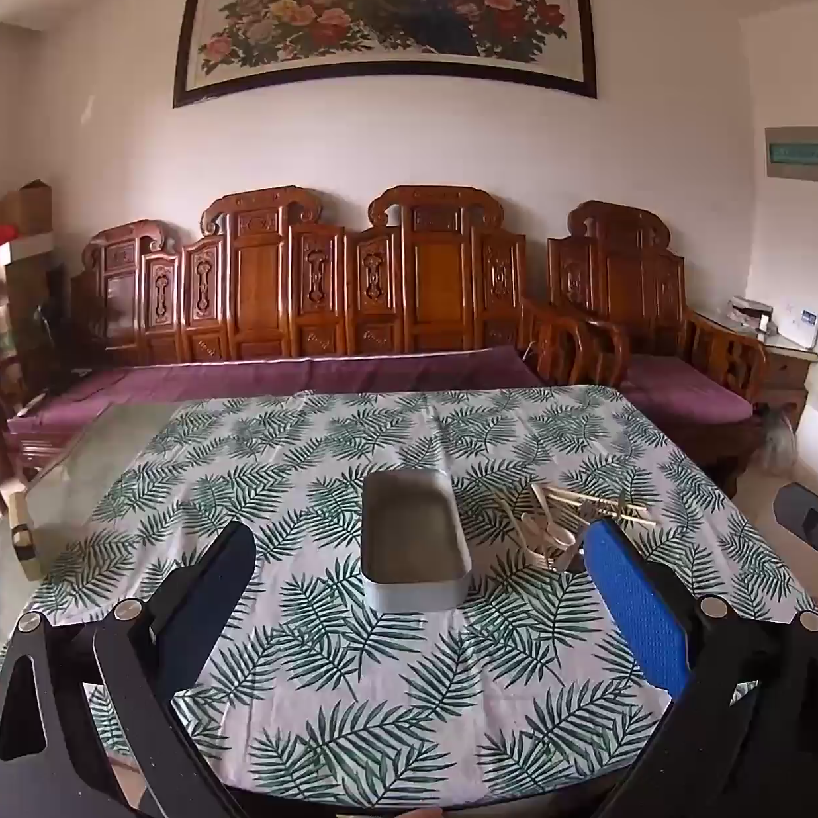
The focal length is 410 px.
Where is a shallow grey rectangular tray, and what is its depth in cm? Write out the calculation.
Location: (414, 550)
Edges: (361, 541), (464, 541)
Size in the image = 464 - 361 = 103 px
Real size ~ 13.6 cm
Distance = focal length * real size / size in the image = 410 * 13.6 / 103 = 54.1 cm
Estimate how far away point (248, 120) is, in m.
1.24
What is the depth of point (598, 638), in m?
0.37
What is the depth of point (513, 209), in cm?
147.0
